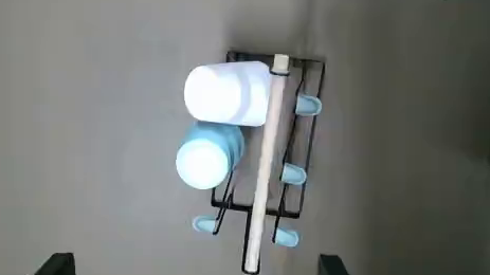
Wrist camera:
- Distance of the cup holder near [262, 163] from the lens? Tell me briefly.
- 41.6 cm from the camera.
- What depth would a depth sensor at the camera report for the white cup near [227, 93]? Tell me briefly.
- I'd say 42.4 cm.
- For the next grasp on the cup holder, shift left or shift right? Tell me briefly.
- Confirmed: right.
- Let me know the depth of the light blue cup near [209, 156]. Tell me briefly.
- Roughly 42.8 cm.
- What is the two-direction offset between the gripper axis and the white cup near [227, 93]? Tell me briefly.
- Go 1.0 cm right and 5.1 cm up.
